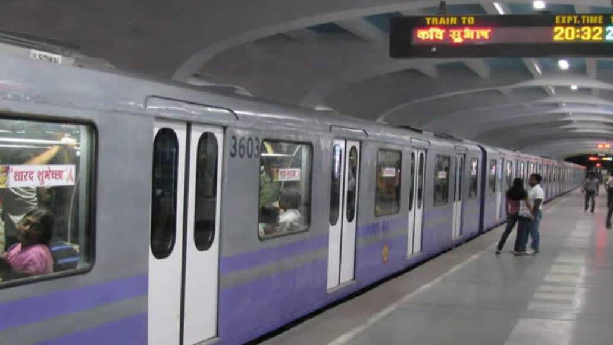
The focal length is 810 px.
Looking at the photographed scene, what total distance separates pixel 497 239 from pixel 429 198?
5.30 meters

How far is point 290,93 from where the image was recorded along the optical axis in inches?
1084

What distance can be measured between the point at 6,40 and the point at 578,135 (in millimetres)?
69220

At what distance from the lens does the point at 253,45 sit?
25.4 m

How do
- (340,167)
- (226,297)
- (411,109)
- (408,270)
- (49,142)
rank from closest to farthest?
(49,142) < (226,297) < (340,167) < (408,270) < (411,109)

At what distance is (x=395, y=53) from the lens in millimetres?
11318

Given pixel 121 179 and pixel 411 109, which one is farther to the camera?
pixel 411 109

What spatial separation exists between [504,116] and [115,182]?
146ft

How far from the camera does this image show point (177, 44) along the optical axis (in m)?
19.5

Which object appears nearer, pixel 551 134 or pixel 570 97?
pixel 570 97

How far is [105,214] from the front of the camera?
533 cm

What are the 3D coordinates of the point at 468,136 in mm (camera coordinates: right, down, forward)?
(11313, -2491, 56775)

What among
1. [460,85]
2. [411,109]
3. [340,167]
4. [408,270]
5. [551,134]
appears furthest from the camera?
[551,134]

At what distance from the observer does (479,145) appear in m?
20.4

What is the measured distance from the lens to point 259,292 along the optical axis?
767cm

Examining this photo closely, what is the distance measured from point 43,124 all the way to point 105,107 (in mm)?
621

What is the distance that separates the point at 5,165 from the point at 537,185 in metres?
13.0

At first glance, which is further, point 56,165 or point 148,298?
point 148,298

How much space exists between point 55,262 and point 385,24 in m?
19.1

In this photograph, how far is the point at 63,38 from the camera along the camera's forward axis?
19.5 meters

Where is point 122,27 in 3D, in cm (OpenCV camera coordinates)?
(-426, -336, 1885)

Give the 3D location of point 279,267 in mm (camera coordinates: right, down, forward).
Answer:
(-269, 941, 8089)

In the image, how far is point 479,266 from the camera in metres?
14.0
